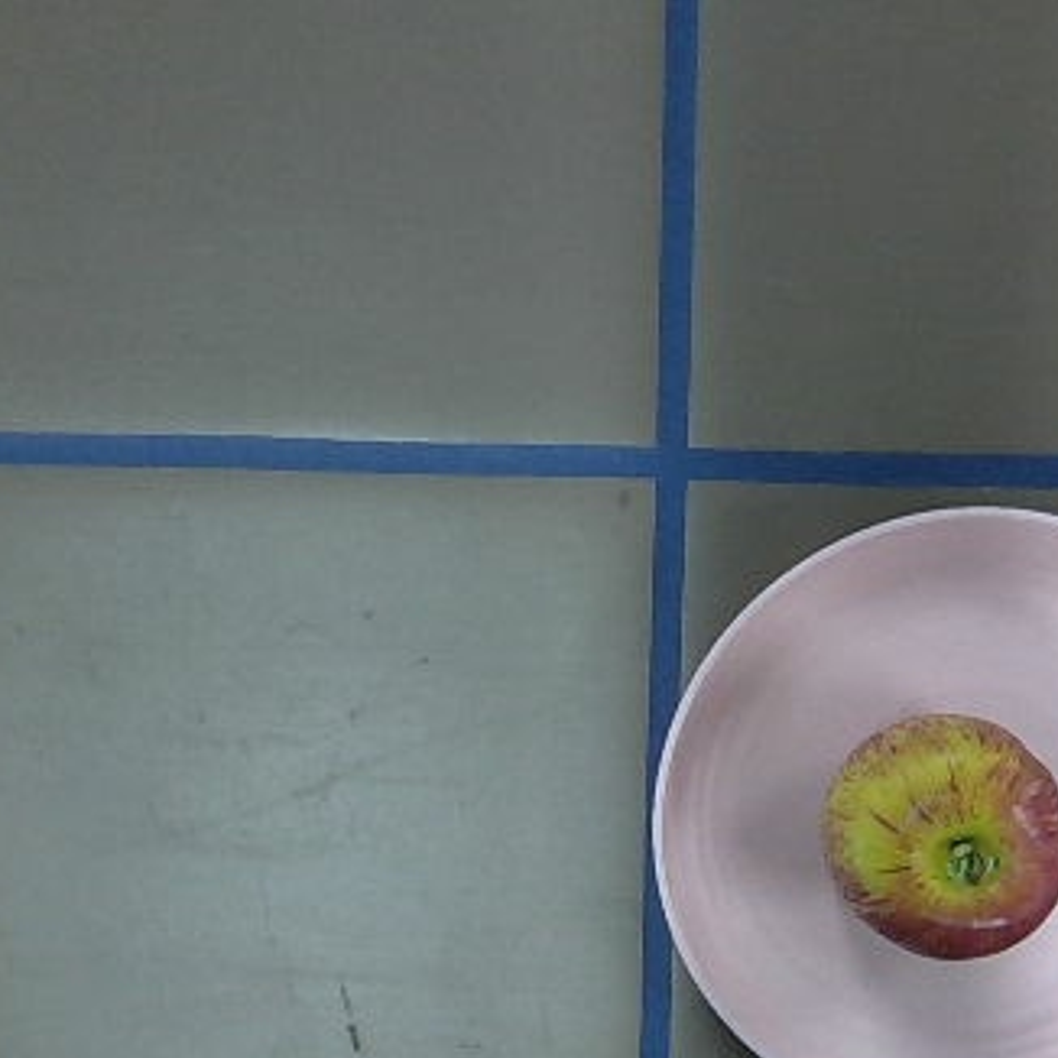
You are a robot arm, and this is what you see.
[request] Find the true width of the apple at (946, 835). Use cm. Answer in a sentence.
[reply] The apple at (946, 835) has a width of 7.1 cm.
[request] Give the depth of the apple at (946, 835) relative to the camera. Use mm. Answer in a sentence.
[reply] In camera coordinates, the apple at (946, 835) has a depth of 425 mm.
